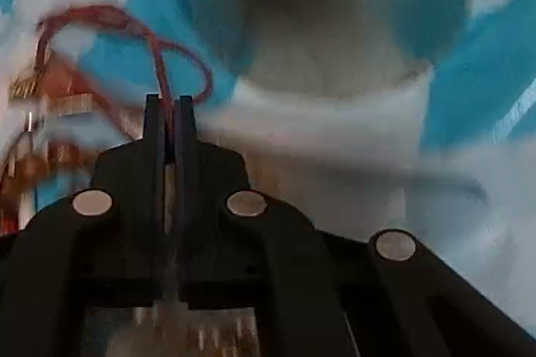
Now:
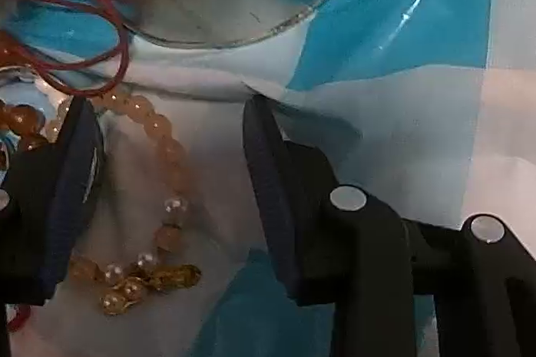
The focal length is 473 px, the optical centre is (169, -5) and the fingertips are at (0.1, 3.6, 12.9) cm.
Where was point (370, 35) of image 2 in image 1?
[501, 100]
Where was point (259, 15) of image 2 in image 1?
[386, 71]
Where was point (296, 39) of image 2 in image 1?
[419, 99]
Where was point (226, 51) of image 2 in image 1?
[344, 104]
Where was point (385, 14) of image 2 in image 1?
[516, 81]
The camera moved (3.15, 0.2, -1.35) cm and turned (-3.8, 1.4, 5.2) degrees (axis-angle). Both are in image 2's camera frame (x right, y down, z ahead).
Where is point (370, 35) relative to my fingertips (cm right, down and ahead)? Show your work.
Match in image 1: (501, 100)
Lens distortion: too large to triangulate
Depth ≈ 11.2 cm
Right of the camera ≈ 5.1 cm
Down from the camera ≈ 1.0 cm
From the fingertips = (right, down, depth) - fingertips = (5.1, 1.0, 11.2) - (0.1, 3.6, 12.9) = (5.0, -2.6, -1.7) cm
Would the fingertips close on that exact spot? no
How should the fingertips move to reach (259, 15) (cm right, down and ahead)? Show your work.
Match in image 1: (386, 71)
Lens distortion: too large to triangulate
Depth ≈ 13.2 cm
Right of the camera = (x - centre x) · depth / focal length = (259 - 169) · 13.2 / 473 = 2.5 cm
Down from the camera = (y - centre y) · depth / focal length = (15 - (-5)) · 13.2 / 473 = 0.6 cm
From the fingertips = (right, down, depth) - fingertips = (2.5, 0.6, 13.2) - (0.1, 3.6, 12.9) = (2.4, -3.0, 0.3) cm
Would the fingertips close on that exact spot? no
